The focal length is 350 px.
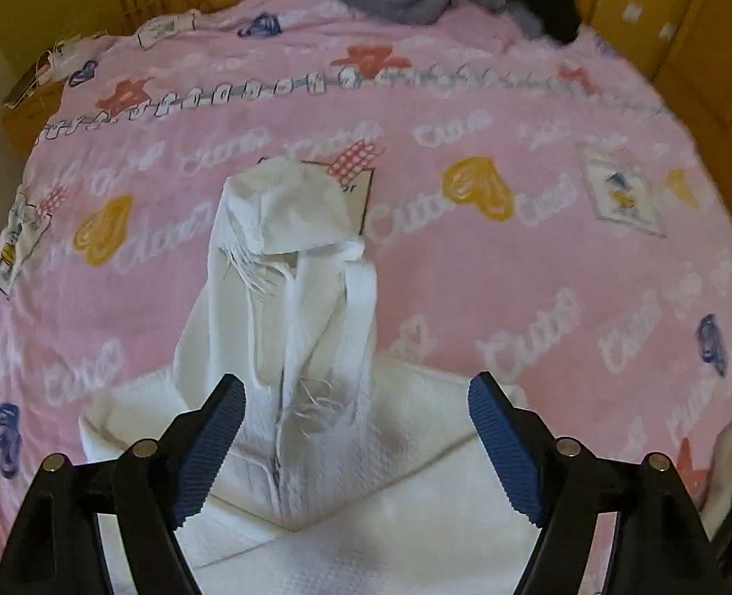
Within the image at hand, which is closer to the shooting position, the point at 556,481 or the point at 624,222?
the point at 556,481

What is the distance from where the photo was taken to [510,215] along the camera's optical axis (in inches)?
17.83

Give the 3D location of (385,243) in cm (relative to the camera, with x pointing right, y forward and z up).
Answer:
(2.4, 42.2, 6.6)

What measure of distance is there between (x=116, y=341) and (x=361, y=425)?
0.315 m

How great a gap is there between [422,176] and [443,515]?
430 mm

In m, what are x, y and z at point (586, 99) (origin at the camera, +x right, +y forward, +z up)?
(0.547, 0.627, 0.478)

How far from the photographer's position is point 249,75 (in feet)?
1.872

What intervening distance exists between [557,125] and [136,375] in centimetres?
81.5

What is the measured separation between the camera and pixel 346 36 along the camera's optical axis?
0.633 m

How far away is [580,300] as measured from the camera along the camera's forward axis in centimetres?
40.4

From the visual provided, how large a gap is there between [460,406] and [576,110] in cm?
69.8

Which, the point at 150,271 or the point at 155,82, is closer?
the point at 150,271

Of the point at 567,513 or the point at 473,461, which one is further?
the point at 473,461

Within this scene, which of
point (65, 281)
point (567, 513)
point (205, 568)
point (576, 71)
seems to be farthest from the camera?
point (576, 71)

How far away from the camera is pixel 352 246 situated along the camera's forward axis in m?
0.369

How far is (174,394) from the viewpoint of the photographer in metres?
0.324

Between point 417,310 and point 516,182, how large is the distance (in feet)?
0.899

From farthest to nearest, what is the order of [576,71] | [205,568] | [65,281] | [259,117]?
[576,71] > [259,117] > [65,281] > [205,568]

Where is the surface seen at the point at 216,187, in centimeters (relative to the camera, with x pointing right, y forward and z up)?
(-21.5, 45.1, 15.7)

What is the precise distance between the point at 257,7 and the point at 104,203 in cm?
66.6

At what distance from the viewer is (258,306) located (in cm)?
35.1

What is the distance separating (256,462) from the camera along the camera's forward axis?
12.04 inches

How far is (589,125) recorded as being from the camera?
57.8 cm
